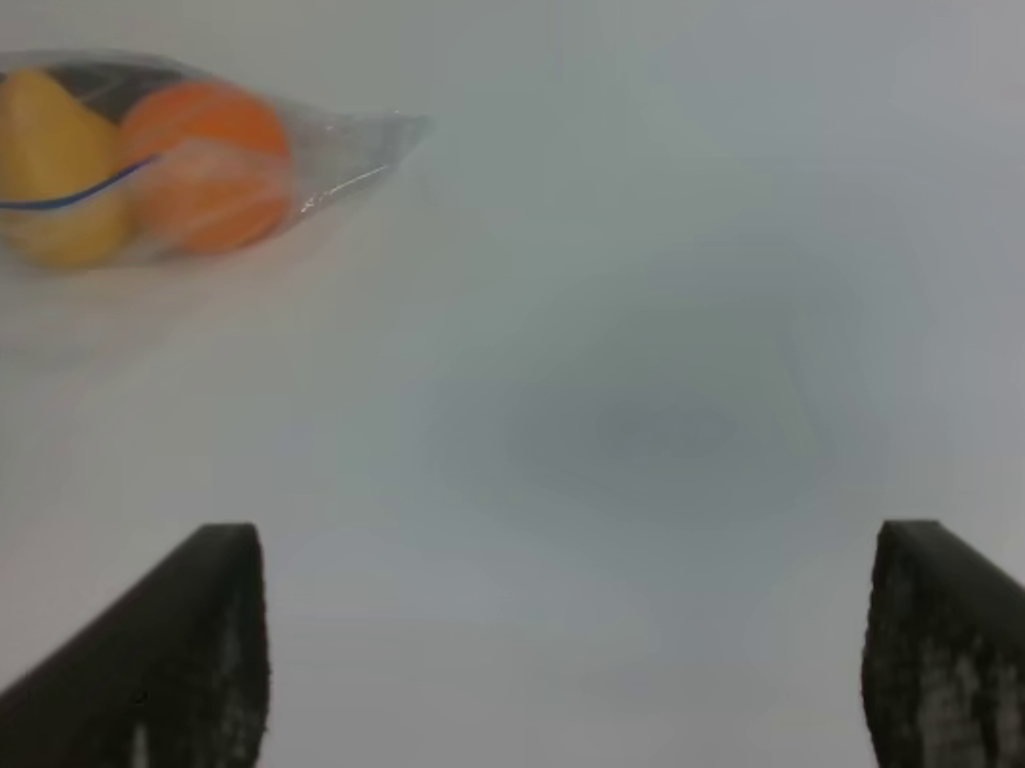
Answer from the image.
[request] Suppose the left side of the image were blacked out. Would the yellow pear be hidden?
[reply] yes
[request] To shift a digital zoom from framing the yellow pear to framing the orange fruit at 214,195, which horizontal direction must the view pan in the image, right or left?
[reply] right
